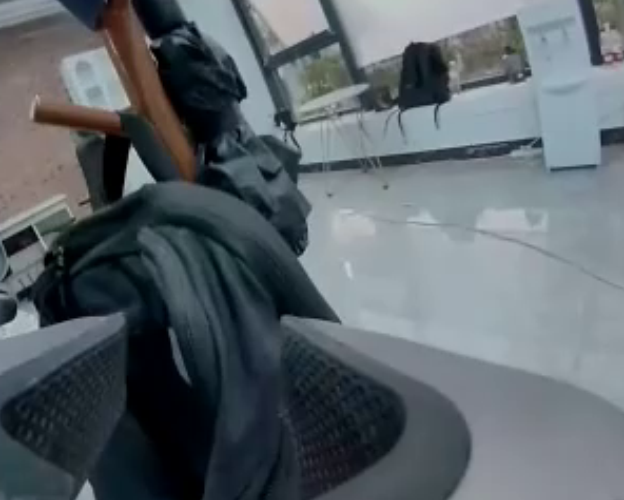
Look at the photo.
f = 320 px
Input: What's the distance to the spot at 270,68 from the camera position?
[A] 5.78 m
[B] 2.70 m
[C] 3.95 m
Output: B
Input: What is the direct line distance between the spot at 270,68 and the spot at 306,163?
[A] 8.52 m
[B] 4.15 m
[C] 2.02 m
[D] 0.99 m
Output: D
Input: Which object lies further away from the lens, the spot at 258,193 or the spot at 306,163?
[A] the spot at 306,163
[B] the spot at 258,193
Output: A
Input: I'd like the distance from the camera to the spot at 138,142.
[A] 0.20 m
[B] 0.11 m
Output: A
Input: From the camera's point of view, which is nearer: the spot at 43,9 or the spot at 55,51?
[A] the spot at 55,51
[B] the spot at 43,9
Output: B
